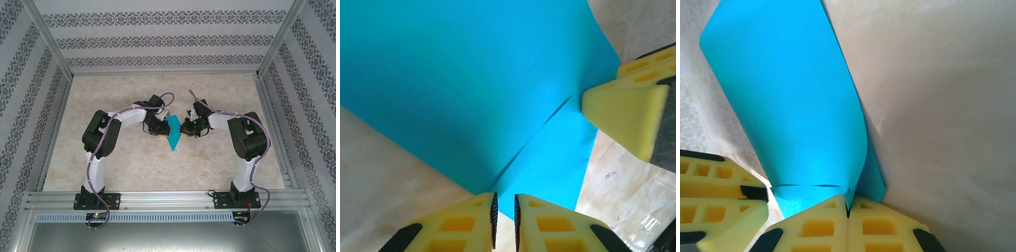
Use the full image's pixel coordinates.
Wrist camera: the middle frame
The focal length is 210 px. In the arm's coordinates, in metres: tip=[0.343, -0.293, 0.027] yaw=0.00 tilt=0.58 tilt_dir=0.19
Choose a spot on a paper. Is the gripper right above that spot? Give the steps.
Paper: at (471, 89)
Going straight down, the gripper lands at: (494, 190)
Gap right in the image ≈ -0.010 m
Gap up in the image ≈ 0.050 m
Image right, in the arm's axes = (cos(yaw), sin(yaw)) = (cos(0.00), sin(0.00)) = (1.000, 0.000)
Image up, in the arm's axes = (-sin(yaw), cos(yaw)) = (0.000, 1.000)
Move = gap right × image right + gap up × image up = -0.010 × (1.000, 0.000) + 0.050 × (0.000, 1.000) = (-0.010, 0.050) m
New position = tip + move = (0.343, -0.293) + (-0.010, 0.050) = (0.333, -0.243) m
Length of the move = √((-0.010)² + 0.050²) = 0.051 m
Lined up (within 0.02 m)? 0.051 ≥ 0.02, so no
